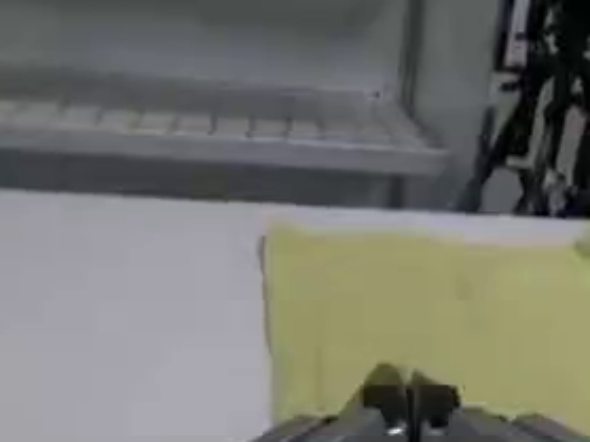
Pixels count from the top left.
camera to pixel 229,60 distance pls
(Unit: metres)
Answer:
1.35
Distance from camera to pixel 159,3: does it exceed 2 m?
Answer:
Nope.
Calculate the distance from pixel 335,248 to pixel 1,371. (Unit: metres)
Answer:
0.25
How far away from the viewer does pixel 335,248 sit, in metres?
Answer:
0.53
Could you figure out which of pixel 79,185 and pixel 1,371 is farther away?
Answer:
pixel 79,185
Find the depth of pixel 311,225. (Unit: metres)
Answer:
0.57
Quick sanity check: pixel 379,180 more than 0.7 m out from the camera?
Answer:
Yep.
